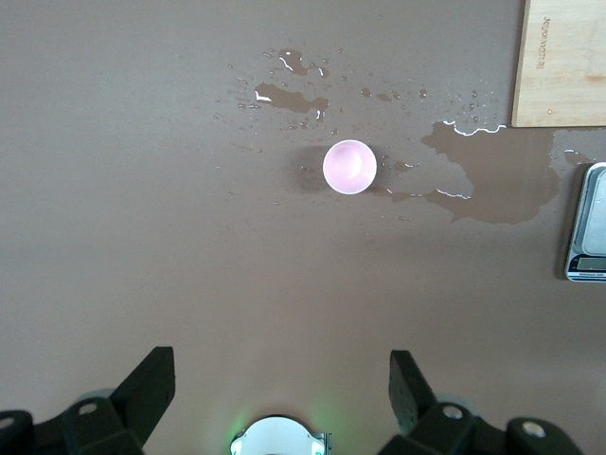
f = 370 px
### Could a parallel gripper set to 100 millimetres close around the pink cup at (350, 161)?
yes

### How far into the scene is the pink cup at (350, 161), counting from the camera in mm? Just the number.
559

